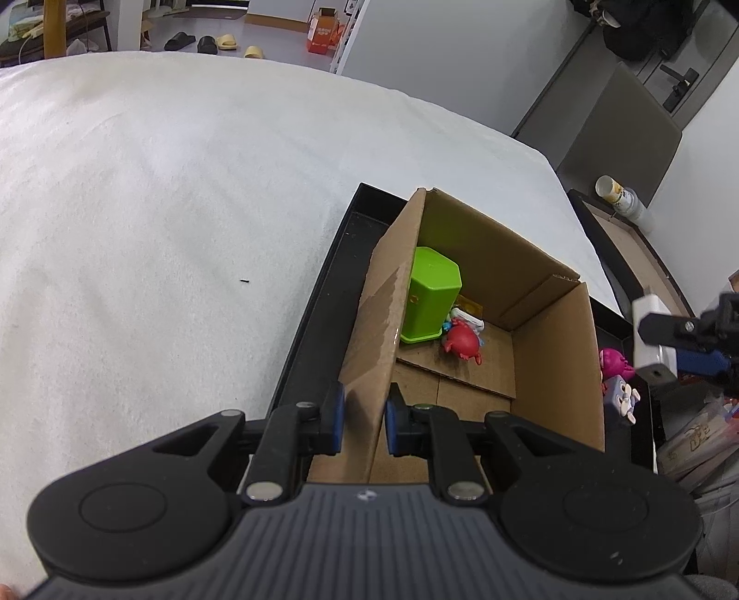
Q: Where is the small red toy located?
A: The small red toy is in the cardboard box, next to the green container.
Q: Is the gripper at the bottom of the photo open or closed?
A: Open
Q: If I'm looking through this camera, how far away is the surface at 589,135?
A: 59.6 cm.
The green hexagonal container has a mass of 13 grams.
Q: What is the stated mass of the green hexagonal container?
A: 13 grams
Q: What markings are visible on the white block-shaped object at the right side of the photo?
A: Small dark dots
